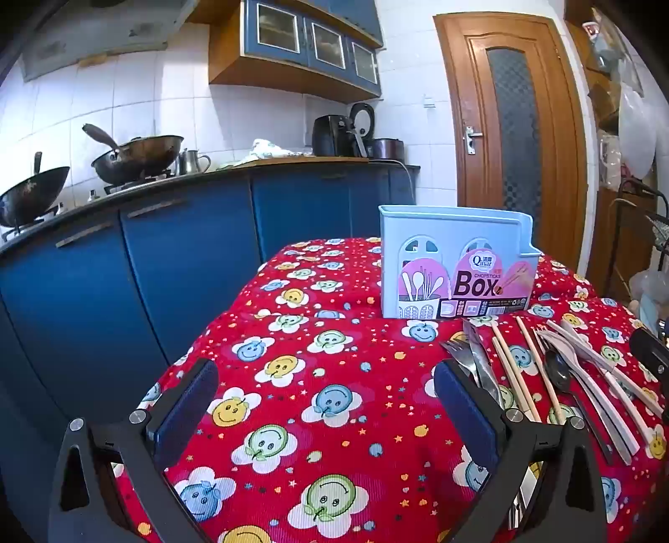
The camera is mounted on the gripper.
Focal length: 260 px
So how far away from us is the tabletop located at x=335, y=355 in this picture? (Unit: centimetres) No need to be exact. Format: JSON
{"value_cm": 21}
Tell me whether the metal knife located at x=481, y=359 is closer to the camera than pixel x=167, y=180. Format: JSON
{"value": true}
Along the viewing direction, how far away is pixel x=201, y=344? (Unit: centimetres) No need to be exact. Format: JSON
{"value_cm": 24}
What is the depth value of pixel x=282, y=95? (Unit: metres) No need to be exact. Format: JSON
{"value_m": 1.18}
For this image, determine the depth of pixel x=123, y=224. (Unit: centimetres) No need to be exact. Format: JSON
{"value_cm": 43}
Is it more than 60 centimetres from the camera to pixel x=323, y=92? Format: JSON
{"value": true}
